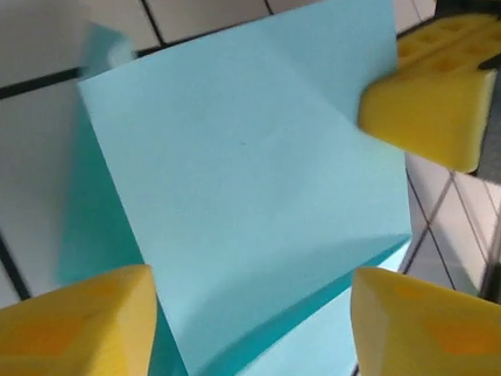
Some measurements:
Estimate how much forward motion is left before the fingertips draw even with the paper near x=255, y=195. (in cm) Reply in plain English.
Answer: The gripper's remaining advance to be level with the paper near x=255, y=195 is 4.8 centimetres.
